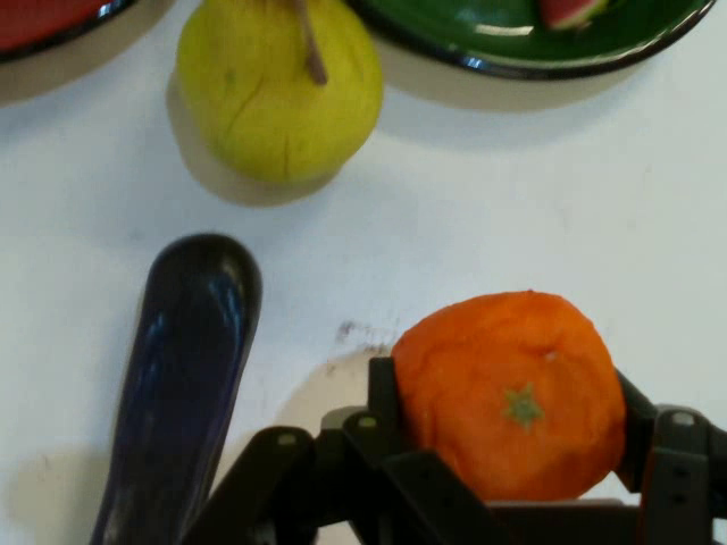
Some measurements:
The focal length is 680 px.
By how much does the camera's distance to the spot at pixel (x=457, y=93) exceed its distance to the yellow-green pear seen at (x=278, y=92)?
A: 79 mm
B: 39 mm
A
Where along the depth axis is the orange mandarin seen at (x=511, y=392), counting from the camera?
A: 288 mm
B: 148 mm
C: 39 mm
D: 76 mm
B
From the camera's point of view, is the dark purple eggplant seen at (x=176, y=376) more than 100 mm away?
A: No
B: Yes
B
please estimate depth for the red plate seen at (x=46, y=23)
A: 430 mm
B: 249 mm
B
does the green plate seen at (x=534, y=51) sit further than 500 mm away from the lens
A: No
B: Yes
A
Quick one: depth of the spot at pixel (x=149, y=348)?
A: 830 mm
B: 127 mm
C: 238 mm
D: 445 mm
C
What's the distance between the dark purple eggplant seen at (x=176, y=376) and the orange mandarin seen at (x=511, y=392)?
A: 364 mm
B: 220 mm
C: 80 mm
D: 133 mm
D
